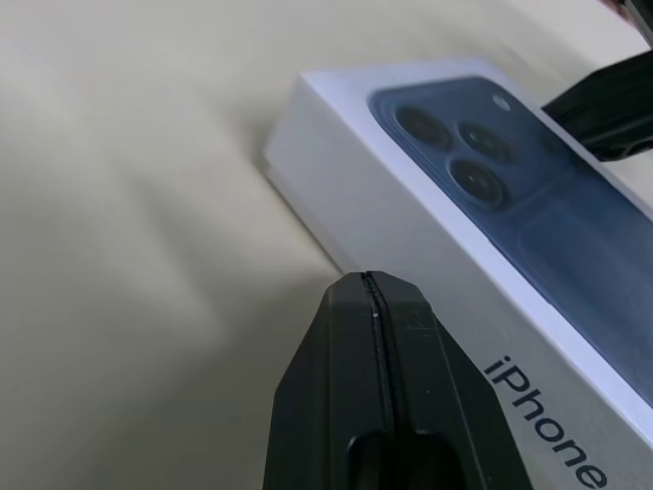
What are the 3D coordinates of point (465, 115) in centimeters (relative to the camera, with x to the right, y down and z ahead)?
(3.7, -3.4, 12.3)

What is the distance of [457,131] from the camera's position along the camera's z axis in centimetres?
11.5

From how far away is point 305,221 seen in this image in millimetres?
115

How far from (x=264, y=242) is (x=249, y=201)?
1.1 centimetres

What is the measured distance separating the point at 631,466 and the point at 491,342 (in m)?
0.030

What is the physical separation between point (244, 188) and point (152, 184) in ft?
0.070

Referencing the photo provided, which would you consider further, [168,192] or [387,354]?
[168,192]

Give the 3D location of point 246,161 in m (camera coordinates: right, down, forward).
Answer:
(-0.020, -0.021, 0.117)

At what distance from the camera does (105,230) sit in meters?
0.091

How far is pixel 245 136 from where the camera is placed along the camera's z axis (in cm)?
12.1

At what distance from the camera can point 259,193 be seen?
0.113m

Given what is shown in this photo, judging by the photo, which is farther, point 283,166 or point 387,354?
point 283,166

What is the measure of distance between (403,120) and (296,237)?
0.037 m

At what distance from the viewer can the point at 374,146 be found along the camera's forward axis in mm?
98

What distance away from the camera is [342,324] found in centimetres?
7.2

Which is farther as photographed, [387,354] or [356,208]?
[356,208]

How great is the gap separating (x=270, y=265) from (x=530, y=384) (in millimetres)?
57

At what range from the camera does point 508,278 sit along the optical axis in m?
0.088

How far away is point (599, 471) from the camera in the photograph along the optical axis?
84mm

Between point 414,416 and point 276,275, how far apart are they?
0.052m

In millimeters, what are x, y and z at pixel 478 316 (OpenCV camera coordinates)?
(29, 14, 90)
